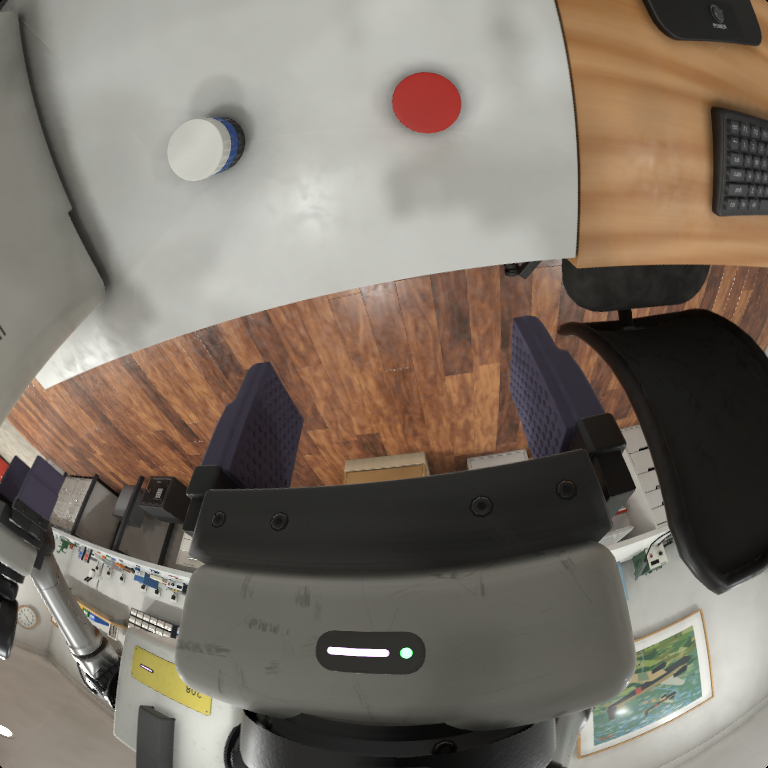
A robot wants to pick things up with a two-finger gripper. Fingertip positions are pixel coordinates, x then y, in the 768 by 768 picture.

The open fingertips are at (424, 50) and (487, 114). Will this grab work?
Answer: No

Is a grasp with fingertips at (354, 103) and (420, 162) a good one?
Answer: No

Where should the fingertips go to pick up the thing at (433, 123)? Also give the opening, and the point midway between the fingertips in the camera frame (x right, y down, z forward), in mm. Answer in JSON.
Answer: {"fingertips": [[394, 71], [455, 136]], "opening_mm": 75, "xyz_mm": [33, -223, 190]}

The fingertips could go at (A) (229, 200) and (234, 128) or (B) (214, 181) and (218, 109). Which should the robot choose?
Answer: B

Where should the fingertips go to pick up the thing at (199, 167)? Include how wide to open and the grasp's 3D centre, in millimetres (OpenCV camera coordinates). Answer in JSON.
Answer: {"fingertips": [[209, 105], [216, 185]], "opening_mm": 76, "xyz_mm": [-146, -202, 198]}

